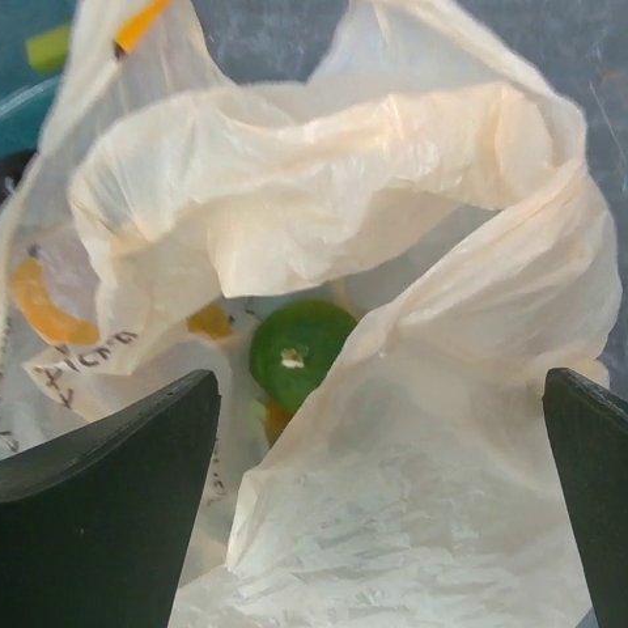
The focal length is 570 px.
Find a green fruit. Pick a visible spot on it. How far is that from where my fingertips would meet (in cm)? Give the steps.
Where the fingertips would meet: pixel (381, 381), depth ≈ 14.9 cm
Green fruit: pixel (297, 340), depth ≈ 34.5 cm
Ahead = object depth − fingertip depth = 34.5 − 14.9 = 19.6 cm
Right of the fingertips ≈ -5.3 cm
Down from the fingertips ≈ -0.2 cm
Straight-line distance = √(ahead² + right² + down²) = √(19.6² + (-5.3)² + (-0.2)²) = 20.3 cm
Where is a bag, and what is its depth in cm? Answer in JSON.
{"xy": [378, 186], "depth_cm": 17.1}
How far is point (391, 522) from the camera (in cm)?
16.4
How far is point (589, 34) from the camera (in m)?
0.398
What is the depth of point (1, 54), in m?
0.468
